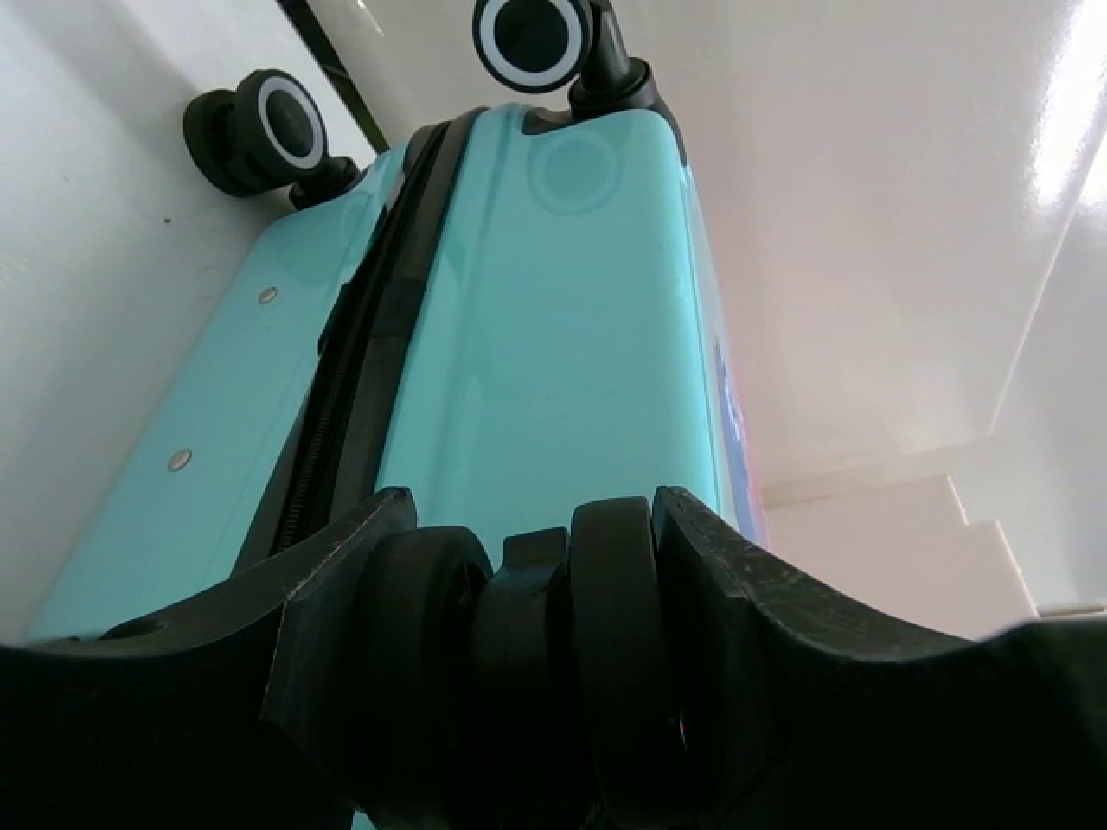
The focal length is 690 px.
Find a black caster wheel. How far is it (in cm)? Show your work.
Position in the image: (255, 139)
Edges: (211, 182), (319, 113)
Span in pixels = √((319 − 211)² + (182 − 113)²) = 128 px
Real span ≈ 6.9 cm
Distance = focal length × real span ÷ span in pixels = 690 × 6.9 ÷ 128 = 37.2 cm
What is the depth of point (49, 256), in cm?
26.2
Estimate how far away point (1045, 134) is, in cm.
54.3
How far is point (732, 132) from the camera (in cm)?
53.6
